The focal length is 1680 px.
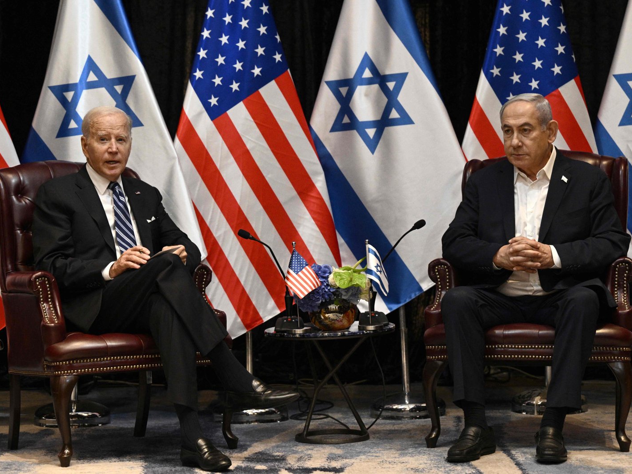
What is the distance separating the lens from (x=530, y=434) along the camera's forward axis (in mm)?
7147

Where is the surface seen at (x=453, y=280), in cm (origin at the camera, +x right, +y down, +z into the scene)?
(59, 19, 721)

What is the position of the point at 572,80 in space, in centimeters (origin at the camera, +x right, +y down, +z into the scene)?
(135, -83, 884)

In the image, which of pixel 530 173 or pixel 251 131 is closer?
pixel 530 173

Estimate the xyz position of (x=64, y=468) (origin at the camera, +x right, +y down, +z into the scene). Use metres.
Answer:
(-0.94, 0.86, 6.25)

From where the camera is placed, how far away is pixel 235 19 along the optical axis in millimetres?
8995

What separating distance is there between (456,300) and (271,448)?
3.24 ft

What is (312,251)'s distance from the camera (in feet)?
28.7

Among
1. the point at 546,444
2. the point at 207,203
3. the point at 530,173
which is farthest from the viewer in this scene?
the point at 207,203

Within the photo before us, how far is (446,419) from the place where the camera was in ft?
25.9

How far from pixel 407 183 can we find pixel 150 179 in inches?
52.9

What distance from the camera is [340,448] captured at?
6.73 meters

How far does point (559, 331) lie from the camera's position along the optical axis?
20.7ft

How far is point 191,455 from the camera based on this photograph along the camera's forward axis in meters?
6.16

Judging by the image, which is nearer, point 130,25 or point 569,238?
point 569,238

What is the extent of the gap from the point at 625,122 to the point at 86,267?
3258 mm

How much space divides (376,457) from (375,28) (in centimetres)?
322

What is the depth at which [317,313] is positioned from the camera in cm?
684

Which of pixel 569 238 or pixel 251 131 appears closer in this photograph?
pixel 569 238

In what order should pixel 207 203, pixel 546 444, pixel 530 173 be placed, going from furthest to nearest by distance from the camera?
pixel 207 203 > pixel 530 173 > pixel 546 444

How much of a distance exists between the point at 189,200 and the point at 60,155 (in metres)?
0.73

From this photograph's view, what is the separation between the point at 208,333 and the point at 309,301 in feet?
1.72

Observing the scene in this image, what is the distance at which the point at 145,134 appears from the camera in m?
8.85
